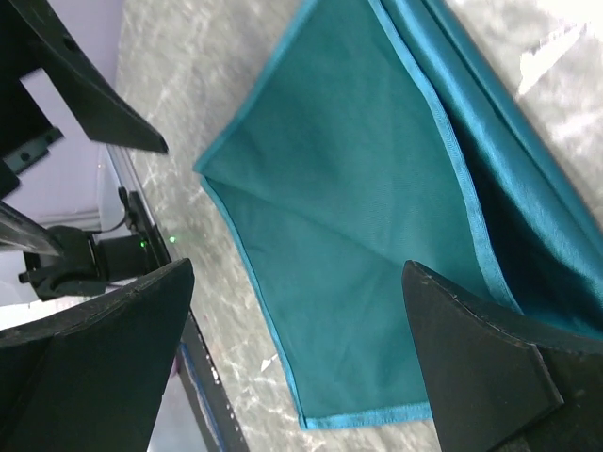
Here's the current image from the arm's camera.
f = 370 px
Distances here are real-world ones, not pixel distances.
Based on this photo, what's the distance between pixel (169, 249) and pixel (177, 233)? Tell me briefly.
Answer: About 0.048 metres, straight-line.
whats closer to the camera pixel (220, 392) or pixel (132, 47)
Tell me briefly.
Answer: I'd say pixel (220, 392).
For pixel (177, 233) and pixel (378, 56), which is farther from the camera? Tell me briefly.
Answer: Pixel (177, 233) is the more distant one.
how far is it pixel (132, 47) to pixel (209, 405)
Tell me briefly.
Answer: Looks like 0.479 metres.
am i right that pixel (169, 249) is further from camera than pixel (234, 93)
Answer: Yes
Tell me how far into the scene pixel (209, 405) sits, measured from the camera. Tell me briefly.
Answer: Pixel (209, 405) sits about 0.457 metres away.
